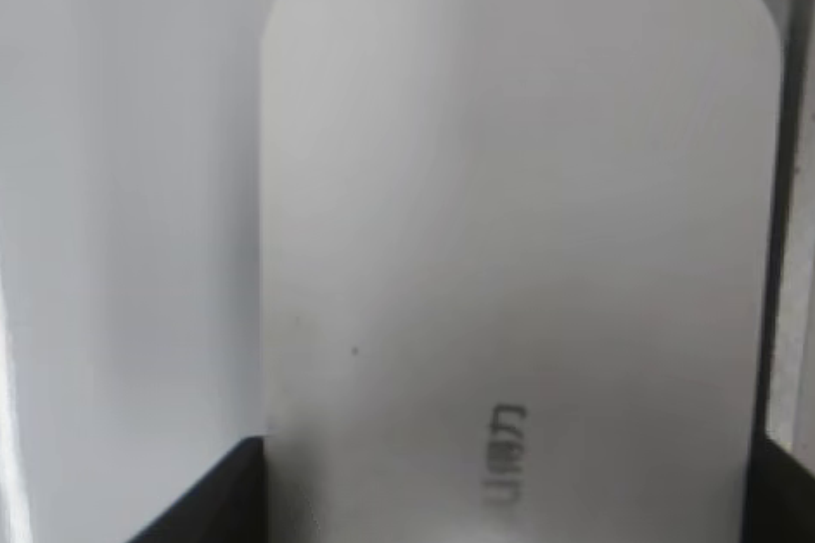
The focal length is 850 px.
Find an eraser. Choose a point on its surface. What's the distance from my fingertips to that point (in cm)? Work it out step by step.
Where the fingertips would meet: at (499, 490), depth ≈ 12.1 cm
Eraser: at (504, 275), depth ≈ 10.2 cm
Forward = object depth - fingertip depth = 10.2 - 12.1 = -1.9 cm
Right of the fingertips ≈ 0.1 cm
Down from the fingertips ≈ -3.0 cm
Distance = √(forward² + right² + down²) = √((-1.9)² + 0.1² + (-3.0)²) = 3.6 cm
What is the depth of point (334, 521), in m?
0.11
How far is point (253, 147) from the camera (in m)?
0.14
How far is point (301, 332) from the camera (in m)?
0.10
